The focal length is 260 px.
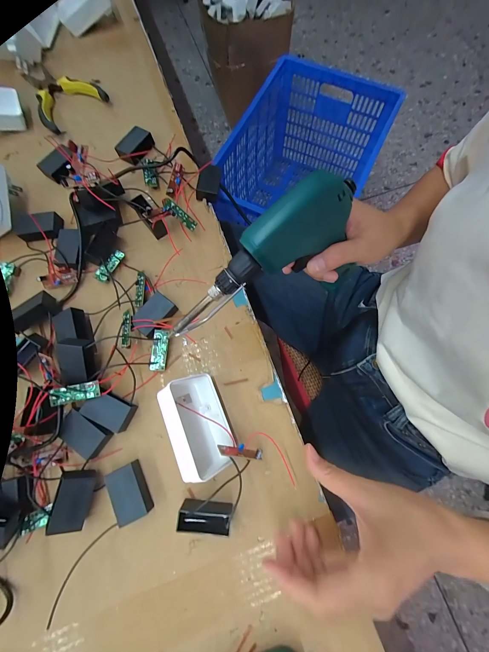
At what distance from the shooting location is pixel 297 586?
180mm

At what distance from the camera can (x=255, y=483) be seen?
0.868ft

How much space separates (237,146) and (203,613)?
110.4cm

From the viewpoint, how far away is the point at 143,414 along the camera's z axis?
0.931ft

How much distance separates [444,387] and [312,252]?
0.548ft

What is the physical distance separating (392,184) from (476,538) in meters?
1.463

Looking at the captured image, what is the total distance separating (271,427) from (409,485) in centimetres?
30.8

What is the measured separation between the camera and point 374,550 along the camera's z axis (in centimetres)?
18.3

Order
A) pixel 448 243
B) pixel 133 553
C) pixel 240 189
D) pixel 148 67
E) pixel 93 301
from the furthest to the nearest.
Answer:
1. pixel 240 189
2. pixel 148 67
3. pixel 93 301
4. pixel 133 553
5. pixel 448 243

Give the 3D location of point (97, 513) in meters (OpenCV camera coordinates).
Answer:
(-0.146, 0.186, 0.258)

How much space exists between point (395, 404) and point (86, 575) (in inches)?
14.69

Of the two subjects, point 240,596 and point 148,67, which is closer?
point 240,596

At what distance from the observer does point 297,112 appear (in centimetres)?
109.0

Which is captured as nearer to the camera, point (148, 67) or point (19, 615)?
point (19, 615)

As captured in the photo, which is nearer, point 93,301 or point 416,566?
point 416,566

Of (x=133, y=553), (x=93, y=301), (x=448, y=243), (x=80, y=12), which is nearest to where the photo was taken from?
(x=448, y=243)

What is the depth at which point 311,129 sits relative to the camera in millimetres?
1134

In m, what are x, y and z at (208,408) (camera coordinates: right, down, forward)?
(-0.038, 0.087, 0.273)

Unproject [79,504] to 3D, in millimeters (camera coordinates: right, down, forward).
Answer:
(-155, 167, 243)

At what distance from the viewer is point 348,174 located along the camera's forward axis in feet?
3.951

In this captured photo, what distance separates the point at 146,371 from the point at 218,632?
0.246 metres

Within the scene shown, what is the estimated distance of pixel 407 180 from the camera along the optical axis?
1.258 meters

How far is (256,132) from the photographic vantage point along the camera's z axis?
99.0 cm
